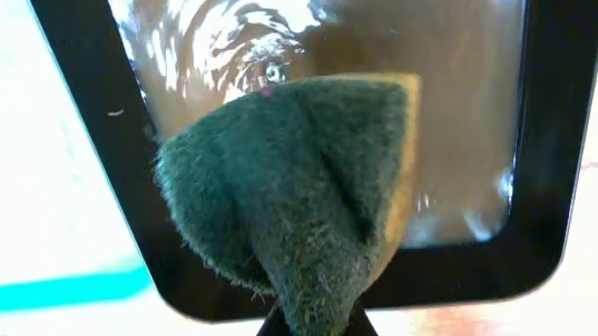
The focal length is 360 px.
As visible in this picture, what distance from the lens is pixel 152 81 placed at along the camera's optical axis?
0.555 feet

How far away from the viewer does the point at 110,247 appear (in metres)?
0.221

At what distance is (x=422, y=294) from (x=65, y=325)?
0.240m

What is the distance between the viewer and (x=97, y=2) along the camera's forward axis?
150 mm

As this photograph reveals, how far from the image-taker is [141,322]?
24.9 cm

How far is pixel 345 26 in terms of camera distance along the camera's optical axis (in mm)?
153

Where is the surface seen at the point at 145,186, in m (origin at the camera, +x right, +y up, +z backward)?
(-0.071, -0.009, -0.171)

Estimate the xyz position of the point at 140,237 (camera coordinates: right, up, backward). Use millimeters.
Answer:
(-70, -31, -164)

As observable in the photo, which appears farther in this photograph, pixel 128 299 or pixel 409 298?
pixel 128 299

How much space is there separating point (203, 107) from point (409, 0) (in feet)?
0.338

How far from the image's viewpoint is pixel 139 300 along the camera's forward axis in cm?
24.0

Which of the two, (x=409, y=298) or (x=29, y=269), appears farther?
(x=29, y=269)

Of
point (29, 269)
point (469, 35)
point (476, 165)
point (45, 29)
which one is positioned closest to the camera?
point (45, 29)

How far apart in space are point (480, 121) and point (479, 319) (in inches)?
5.49

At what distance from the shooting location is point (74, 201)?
20.7 centimetres

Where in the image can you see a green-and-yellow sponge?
(296, 180)

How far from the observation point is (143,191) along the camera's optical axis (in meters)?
0.169

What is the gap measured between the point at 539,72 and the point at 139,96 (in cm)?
17.6
